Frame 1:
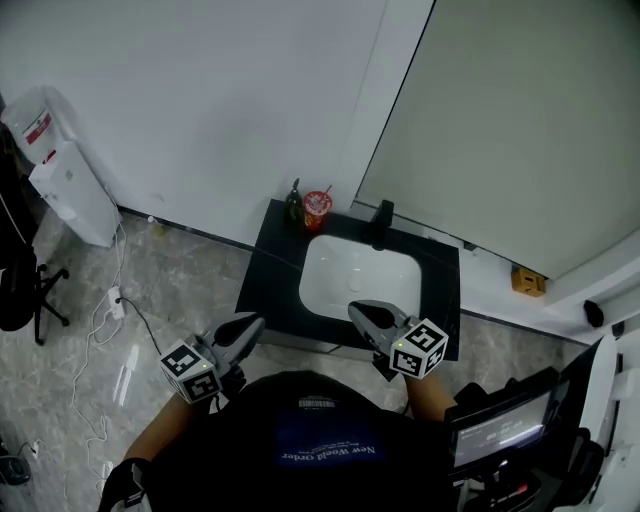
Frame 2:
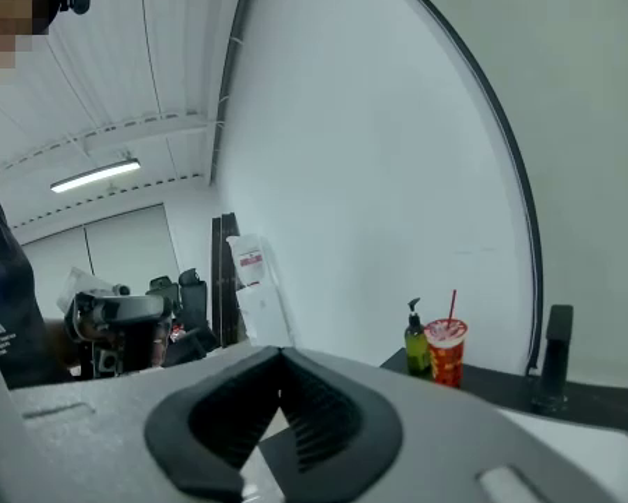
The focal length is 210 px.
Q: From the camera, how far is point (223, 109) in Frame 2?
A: about 6.2 feet
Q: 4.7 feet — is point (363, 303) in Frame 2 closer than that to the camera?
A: yes
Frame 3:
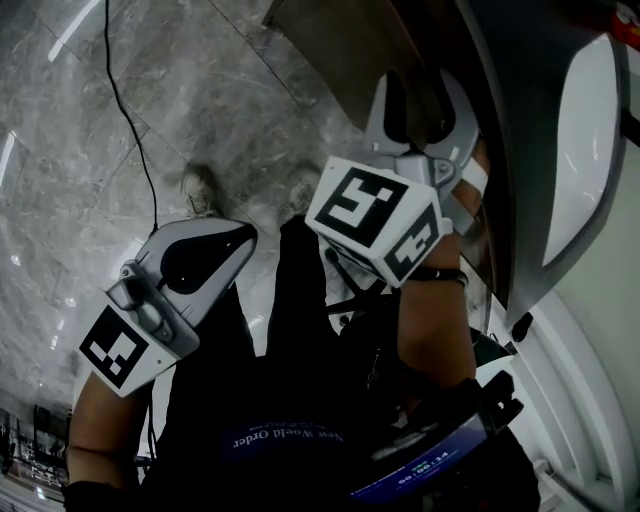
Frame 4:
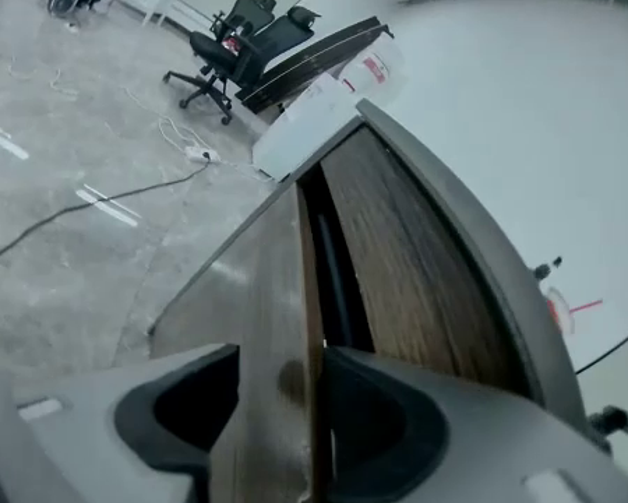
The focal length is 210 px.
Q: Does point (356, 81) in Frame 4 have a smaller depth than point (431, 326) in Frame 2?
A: no
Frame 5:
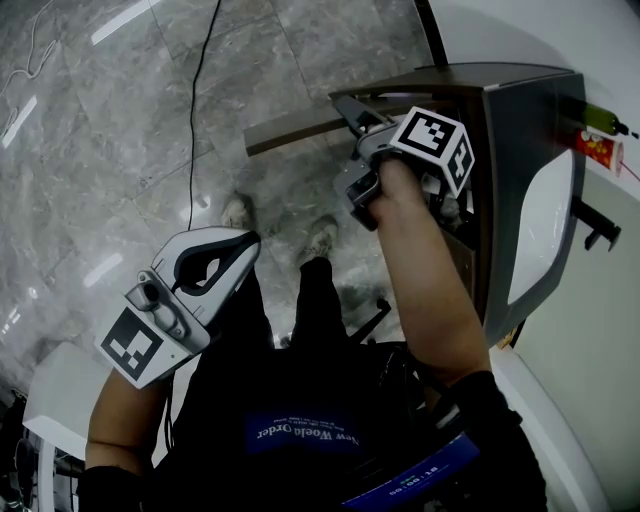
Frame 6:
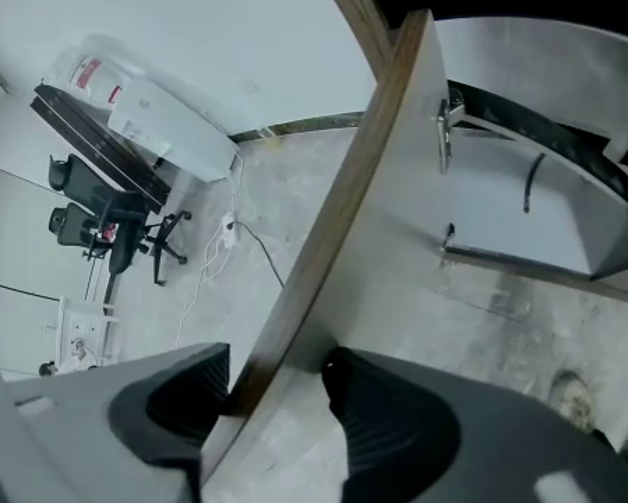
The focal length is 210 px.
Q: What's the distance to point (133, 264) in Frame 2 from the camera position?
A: about 10.1 feet
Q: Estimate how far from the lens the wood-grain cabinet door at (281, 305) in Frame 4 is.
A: about 0.4 feet
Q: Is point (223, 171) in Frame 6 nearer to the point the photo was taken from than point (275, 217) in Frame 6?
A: no
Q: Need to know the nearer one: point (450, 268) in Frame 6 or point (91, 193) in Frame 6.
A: point (450, 268) in Frame 6
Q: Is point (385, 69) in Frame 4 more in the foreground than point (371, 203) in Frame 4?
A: no
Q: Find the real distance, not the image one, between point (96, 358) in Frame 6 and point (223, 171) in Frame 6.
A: about 10.2 feet
